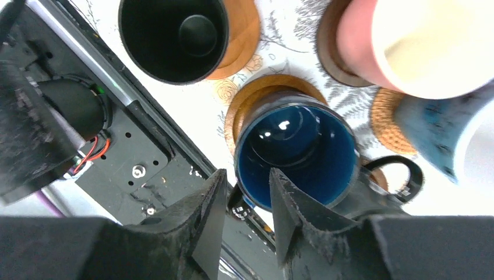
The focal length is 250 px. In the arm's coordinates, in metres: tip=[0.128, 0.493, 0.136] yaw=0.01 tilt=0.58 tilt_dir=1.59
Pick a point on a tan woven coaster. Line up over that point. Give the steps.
Tan woven coaster: at (386, 129)
Going straight down, the gripper lands at: (249, 129)
Gap right in the picture ≈ 0.143 m
Gap up in the picture ≈ -0.003 m
Picture right, in the arm's axes = (cos(yaw), sin(yaw)) = (cos(0.01), sin(0.01)) = (1.000, 0.010)
Picture up, in the arm's axes = (-sin(yaw), cos(yaw)) = (-0.010, 1.000)
Move = gap right × picture right + gap up × picture up = 0.143 × (1.000, 0.010) + (-0.003) × (-0.010, 1.000) = (0.143, -0.002) m
Target = tip + move = (0.128, 0.493) + (0.143, -0.002) = (0.271, 0.491) m
Distance to move = √(0.143² + (-0.002)²) = 0.143 m
Lined up to begin with (within 0.02 m)? 0.143 ≥ 0.02, so no
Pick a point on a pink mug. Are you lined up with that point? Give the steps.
Pink mug: at (416, 45)
Going straight down, the gripper lands at: (249, 129)
Gap right in the picture ≈ 0.136 m
Gap up in the picture ≈ 0.077 m
Picture right, in the arm's axes = (cos(yaw), sin(yaw)) = (cos(0.01), sin(0.01)) = (1.000, 0.010)
Picture up, in the arm's axes = (-sin(yaw), cos(yaw)) = (-0.010, 1.000)
Move = gap right × picture right + gap up × picture up = 0.136 × (1.000, 0.010) + 0.077 × (-0.010, 1.000) = (0.135, 0.078) m
Target = tip + move = (0.128, 0.493) + (0.135, 0.078) = (0.263, 0.571) m
Distance to move = √(0.135² + 0.078²) = 0.156 m
Lined up (within 0.02 m)? 0.156 ≥ 0.02, so no
